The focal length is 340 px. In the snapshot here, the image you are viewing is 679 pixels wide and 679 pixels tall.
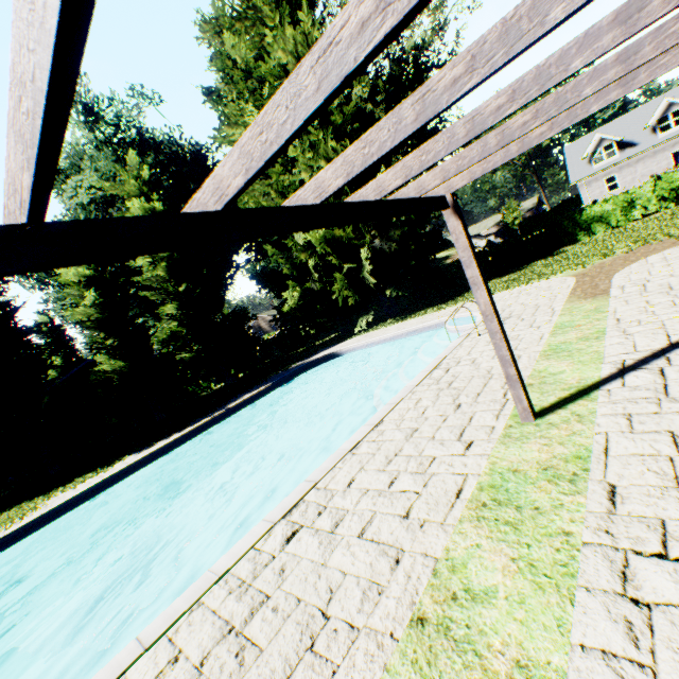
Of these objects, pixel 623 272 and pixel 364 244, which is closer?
pixel 623 272

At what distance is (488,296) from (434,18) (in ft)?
96.1

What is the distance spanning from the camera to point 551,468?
3.42m

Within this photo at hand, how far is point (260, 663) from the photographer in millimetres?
2652

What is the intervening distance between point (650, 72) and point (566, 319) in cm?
584

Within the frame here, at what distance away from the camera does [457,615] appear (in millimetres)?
2398

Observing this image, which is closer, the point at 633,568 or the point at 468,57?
the point at 468,57

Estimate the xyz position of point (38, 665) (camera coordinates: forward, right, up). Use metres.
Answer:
(8.00, -7.09, -7.69)

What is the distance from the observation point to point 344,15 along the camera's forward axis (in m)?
1.09

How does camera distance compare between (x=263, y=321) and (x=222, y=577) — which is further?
(x=263, y=321)

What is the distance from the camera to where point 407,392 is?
7242 mm

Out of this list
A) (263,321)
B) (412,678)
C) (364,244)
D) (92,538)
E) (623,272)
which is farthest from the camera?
(263,321)

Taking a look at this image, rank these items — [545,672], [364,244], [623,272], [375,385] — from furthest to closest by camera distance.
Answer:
[364,244]
[375,385]
[623,272]
[545,672]

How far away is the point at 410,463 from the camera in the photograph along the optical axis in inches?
180

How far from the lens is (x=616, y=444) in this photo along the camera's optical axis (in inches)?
132

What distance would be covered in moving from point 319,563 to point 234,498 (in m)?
9.52

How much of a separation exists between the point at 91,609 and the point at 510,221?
4869 cm

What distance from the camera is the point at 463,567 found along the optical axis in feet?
9.03

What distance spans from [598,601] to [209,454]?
14.0 meters

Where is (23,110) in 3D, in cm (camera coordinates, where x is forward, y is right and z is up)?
(88, -82, 60)

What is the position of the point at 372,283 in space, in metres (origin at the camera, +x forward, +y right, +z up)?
(21.67, 2.13, 3.56)

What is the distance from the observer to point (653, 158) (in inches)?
1255

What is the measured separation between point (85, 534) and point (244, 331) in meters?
15.4
